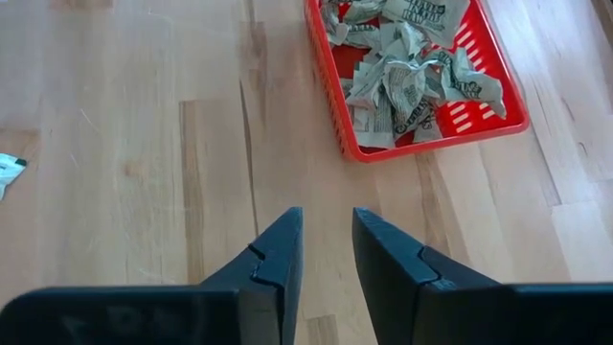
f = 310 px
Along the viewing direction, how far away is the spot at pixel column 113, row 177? 0.200 m
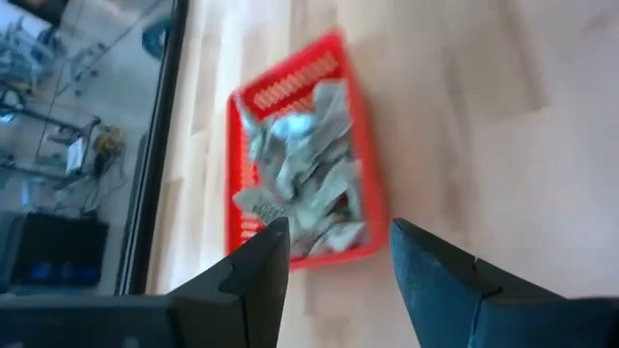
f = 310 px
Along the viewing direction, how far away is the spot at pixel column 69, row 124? 3.021 m
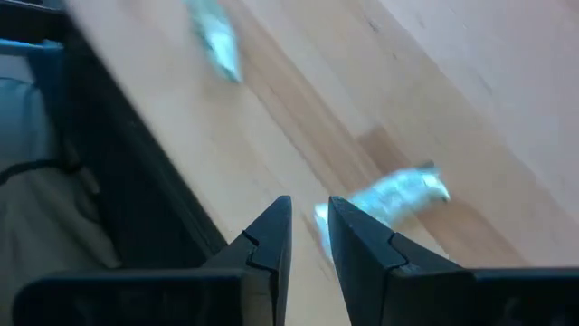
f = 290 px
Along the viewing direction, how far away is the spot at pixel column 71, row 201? 0.211 m
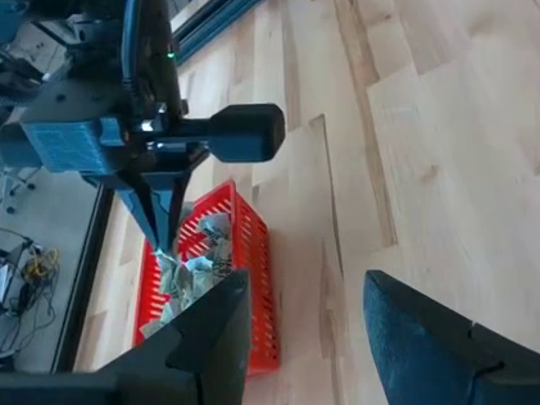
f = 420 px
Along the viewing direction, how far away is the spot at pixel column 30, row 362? 2.427 m
